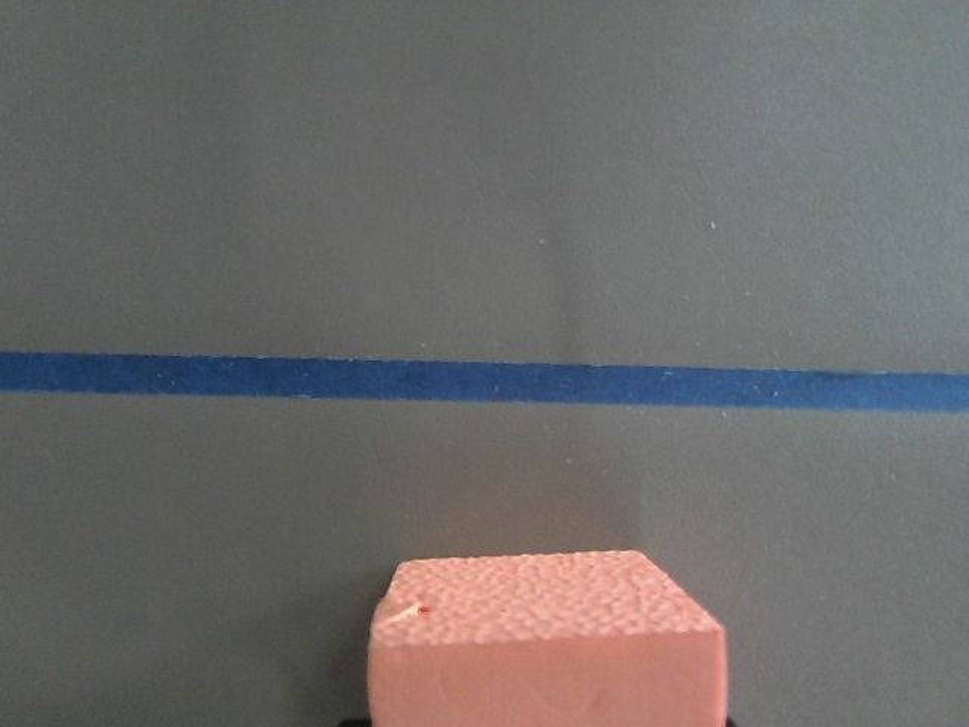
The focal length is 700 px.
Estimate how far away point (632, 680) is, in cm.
11.2
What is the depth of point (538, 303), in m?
0.17
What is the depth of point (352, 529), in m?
0.17
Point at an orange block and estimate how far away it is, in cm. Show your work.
Pixel: (583, 639)
Edges: (371, 639), (724, 639)
Apparent span = 724 − 371 = 353 px
True span ≈ 5.7 cm
Distance from the camera = focal length × true span / apparent span = 700 × 5.7 / 353 = 11.3 cm
